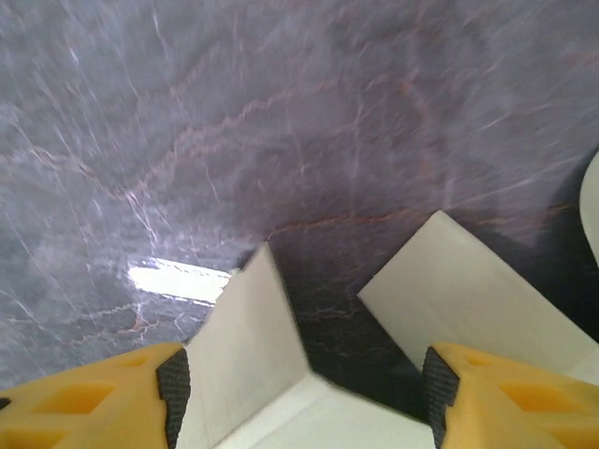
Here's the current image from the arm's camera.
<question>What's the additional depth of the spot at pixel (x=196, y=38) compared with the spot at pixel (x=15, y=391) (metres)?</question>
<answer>About 0.026 metres.</answer>
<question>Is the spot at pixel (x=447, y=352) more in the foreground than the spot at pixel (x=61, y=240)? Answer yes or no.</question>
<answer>yes</answer>
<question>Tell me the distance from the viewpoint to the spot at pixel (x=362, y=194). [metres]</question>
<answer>Its depth is about 0.100 metres.</answer>
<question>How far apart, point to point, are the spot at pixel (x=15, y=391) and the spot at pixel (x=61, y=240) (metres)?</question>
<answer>roughly 0.074 metres</answer>
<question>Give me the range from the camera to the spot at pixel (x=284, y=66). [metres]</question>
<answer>Somewhere near 0.091 metres.</answer>
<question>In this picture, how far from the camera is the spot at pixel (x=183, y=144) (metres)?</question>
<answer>0.104 metres.</answer>
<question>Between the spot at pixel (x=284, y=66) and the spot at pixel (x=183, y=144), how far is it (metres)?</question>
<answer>I'd say 0.037 metres.</answer>
